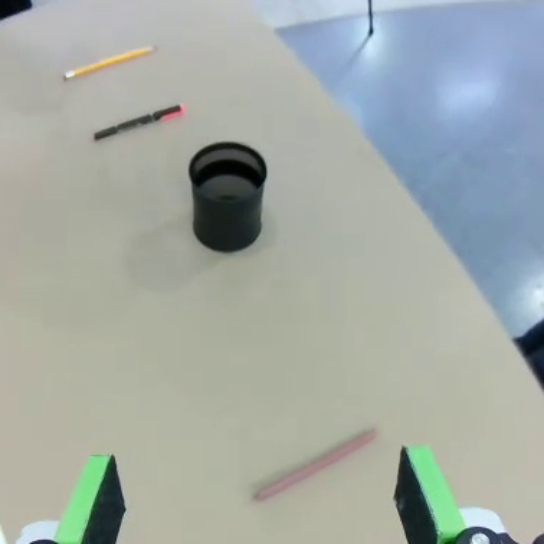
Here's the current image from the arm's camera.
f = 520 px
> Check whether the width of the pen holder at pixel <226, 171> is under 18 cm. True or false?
True
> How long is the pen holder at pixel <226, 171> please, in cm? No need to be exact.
12
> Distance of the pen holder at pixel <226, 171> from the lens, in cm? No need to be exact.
56
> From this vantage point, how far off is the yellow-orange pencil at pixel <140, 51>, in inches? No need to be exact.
30
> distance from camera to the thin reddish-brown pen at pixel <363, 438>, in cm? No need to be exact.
52
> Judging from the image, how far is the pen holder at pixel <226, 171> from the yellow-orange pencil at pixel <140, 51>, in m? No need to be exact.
0.36
